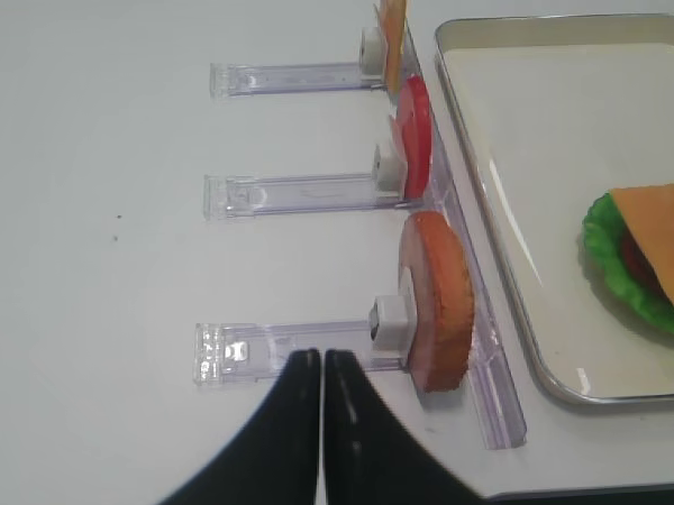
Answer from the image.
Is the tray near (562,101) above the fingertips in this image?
yes

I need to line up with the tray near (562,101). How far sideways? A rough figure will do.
211 mm right

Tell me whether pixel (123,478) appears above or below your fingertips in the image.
below

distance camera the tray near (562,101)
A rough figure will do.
roughly 472 mm

